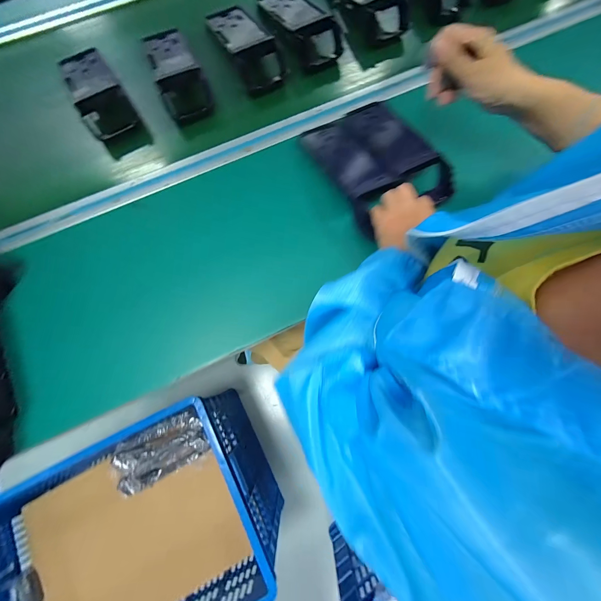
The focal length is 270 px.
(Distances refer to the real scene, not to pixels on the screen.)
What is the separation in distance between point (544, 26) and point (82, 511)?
1569 mm

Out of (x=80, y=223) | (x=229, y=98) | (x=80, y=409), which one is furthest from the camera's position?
(x=229, y=98)

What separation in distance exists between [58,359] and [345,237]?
0.456m

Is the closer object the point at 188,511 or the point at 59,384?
the point at 59,384

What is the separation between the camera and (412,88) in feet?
1.591

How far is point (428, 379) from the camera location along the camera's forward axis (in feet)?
0.554

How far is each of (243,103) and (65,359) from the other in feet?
1.691

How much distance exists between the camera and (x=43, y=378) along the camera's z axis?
0.374 meters

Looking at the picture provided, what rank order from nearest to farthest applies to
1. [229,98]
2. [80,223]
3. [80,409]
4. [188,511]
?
1. [80,409]
2. [80,223]
3. [229,98]
4. [188,511]

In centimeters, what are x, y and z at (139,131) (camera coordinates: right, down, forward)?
(-28.5, -29.9, 47.7)

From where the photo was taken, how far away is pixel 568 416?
0.122 meters

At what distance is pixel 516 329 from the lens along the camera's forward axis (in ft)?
0.524

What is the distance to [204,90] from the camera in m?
0.468

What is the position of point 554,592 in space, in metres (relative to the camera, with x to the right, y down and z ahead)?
(0.094, 0.109, 0.100)

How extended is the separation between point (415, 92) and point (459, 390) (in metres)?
0.547

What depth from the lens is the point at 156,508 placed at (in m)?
0.841

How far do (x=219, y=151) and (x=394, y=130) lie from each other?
0.971ft

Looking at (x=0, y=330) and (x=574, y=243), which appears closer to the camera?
(x=574, y=243)

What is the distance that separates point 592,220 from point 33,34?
0.903m

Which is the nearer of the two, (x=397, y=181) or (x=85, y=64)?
(x=397, y=181)

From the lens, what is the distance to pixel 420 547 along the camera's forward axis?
147 mm

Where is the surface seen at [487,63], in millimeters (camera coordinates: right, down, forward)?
(207, -262, 298)

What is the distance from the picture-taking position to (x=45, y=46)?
20.08 inches
